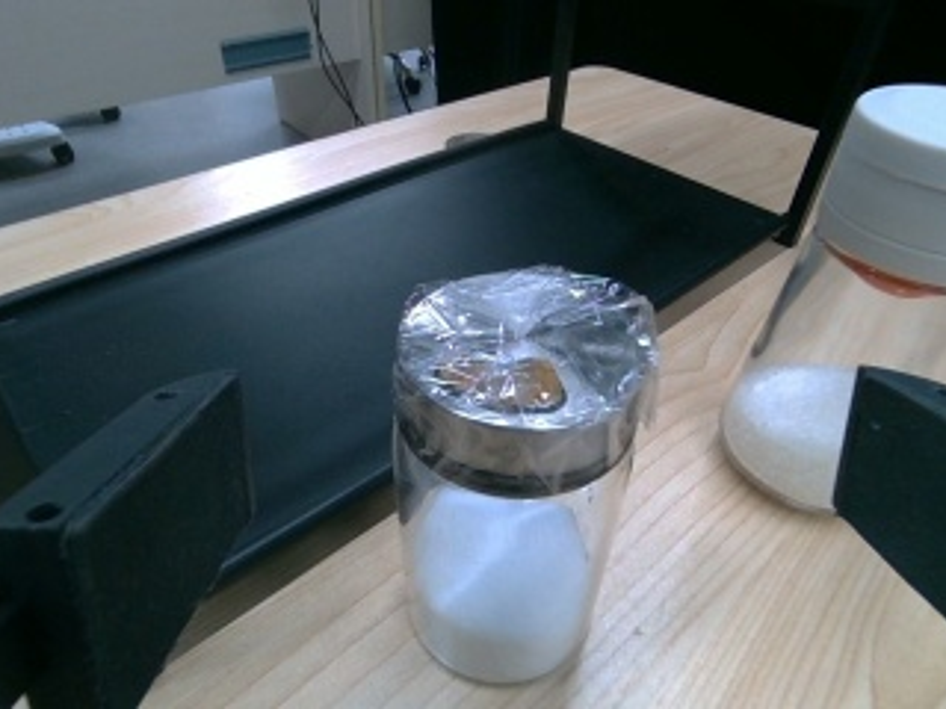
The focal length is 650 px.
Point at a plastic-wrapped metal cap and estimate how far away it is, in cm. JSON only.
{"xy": [527, 344], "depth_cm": 14.0}
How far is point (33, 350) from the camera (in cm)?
28.3
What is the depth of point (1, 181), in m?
1.841
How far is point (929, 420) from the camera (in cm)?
8.1
